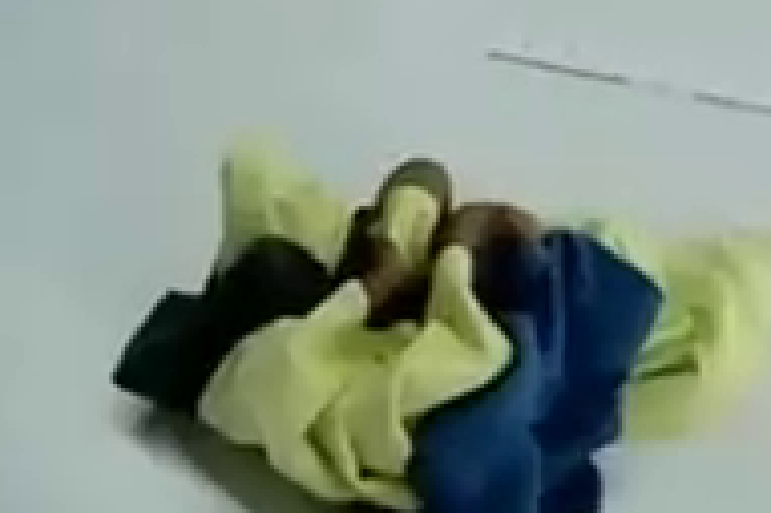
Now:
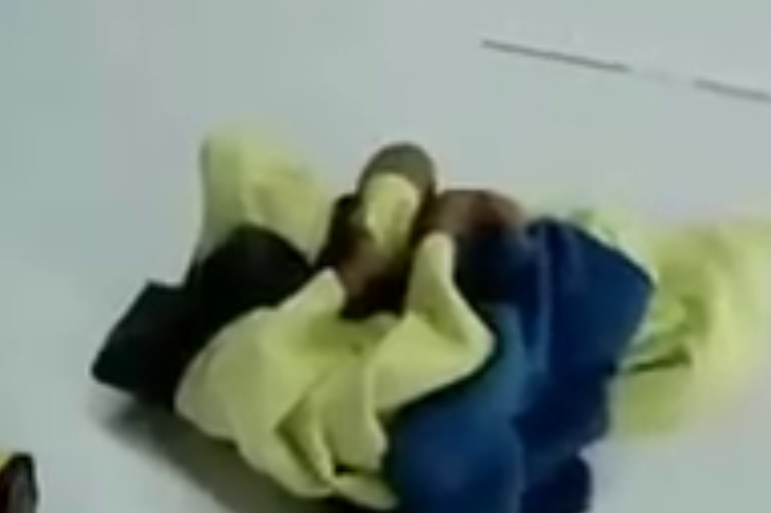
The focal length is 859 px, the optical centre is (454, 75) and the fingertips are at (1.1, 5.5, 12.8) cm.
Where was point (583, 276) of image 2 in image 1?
[595, 287]
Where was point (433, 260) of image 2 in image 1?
[452, 271]
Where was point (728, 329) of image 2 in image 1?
[734, 337]
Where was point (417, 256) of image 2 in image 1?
[437, 267]
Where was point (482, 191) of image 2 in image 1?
[499, 205]
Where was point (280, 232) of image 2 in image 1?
[300, 243]
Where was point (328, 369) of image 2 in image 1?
[354, 377]
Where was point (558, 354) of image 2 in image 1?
[573, 362]
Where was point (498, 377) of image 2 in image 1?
[516, 384]
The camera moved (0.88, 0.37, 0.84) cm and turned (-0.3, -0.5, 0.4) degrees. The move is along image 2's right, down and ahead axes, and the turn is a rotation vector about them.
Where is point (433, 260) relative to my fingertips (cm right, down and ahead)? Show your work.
In image 1: (452, 271)
Lens distortion: small
Without the rotation = (452, 271) rotated by (0.3, 0.5, -0.4) degrees = (461, 266)
Parallax in x = 461 - 433 = 28 px
Pixels from centre = 461 - 454 = 7 px
Depth = (focal length * move right - pixels from centre * move ahead) / parallax = (859 * 0.88 - 7 * 0.84) / 28 = (755.92 - 5.88) / 28 = 750.04 / 28 = 26.8 cm
Right of the camera = (x - centre x) * depth / focal length = (433 - 454) * 26.8 / 859 = -0.7 cm
Down from the camera = (y - centre y) * depth / focal length = (260 - 75) * 26.8 / 859 = 5.8 cm
Offset = (right, down, depth) - fingertips = (-0.7, 5.8, 26.8) - (1.1, 5.5, 12.8) = (-1.8, 0.3, 14.0) cm
Would closing now pinch that exact spot? no
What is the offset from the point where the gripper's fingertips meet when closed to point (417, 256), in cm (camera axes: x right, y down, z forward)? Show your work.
In image 1: (437, 267)
Lens distortion: small
Without the rotation = (437, 267) rotated by (0.3, 0.5, -0.4) degrees = (446, 262)
Parallax in x = 446 - 417 = 29 px
Pixels from centre = 446 - 454 = -8 px
Depth = (focal length * move right - pixels from centre * move ahead) / parallax = (859 * 0.88 - (-8) * 0.84) / 29 = (755.92 - (-6.72)) / 29 = 762.64 / 29 = 26.3 cm
Right of the camera = (x - centre x) * depth / focal length = (417 - 454) * 26.3 / 859 = -1.1 cm
Down from the camera = (y - centre y) * depth / focal length = (256 - 75) * 26.3 / 859 = 5.5 cm
Offset = (right, down, depth) - fingertips = (-1.1, 5.5, 26.3) - (1.1, 5.5, 12.8) = (-2.2, 0.0, 13.5) cm
Would closing now pinch that exact spot? no
